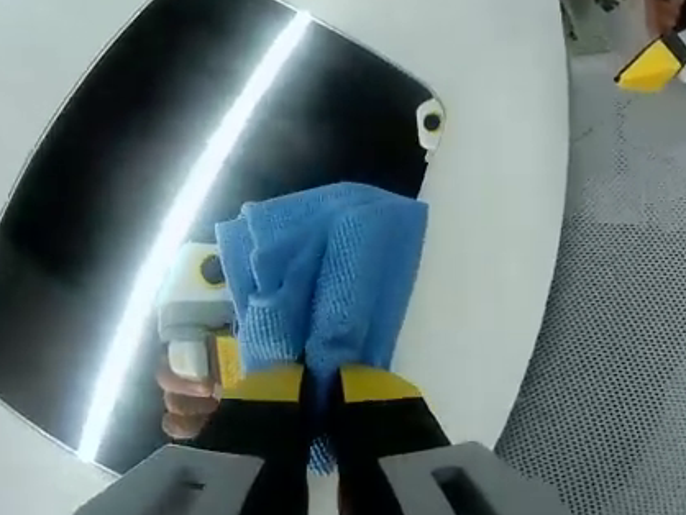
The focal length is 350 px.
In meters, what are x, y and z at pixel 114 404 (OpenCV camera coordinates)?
(-0.091, 0.064, 0.111)

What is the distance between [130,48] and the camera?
0.116 metres

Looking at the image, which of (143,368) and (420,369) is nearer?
(143,368)

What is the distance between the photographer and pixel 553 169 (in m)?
0.210

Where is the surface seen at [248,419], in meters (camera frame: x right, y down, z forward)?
(-0.024, 0.043, 0.083)

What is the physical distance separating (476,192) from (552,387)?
14.9cm

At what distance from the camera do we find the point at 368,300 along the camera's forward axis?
11.8 cm

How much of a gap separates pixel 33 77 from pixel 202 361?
6.13 inches

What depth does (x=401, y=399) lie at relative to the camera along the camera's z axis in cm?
9.2

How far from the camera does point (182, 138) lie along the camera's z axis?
0.125m

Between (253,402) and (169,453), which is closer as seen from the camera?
(169,453)

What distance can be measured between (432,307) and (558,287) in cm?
13.1

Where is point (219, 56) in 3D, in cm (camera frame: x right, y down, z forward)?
(-5.5, -9.0, 13.1)

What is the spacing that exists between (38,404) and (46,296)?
5.1 centimetres

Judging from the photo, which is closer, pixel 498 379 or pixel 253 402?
pixel 253 402

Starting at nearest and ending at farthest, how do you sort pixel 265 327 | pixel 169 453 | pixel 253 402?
pixel 169 453 → pixel 253 402 → pixel 265 327

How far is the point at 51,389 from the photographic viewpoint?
3.94 inches

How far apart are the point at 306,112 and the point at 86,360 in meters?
0.143

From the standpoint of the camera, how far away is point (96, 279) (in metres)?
0.111

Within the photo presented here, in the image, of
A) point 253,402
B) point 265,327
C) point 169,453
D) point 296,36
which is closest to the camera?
point 169,453

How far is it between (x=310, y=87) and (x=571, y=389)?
0.816 feet

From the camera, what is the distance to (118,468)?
4.30 inches

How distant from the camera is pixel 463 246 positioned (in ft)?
0.570
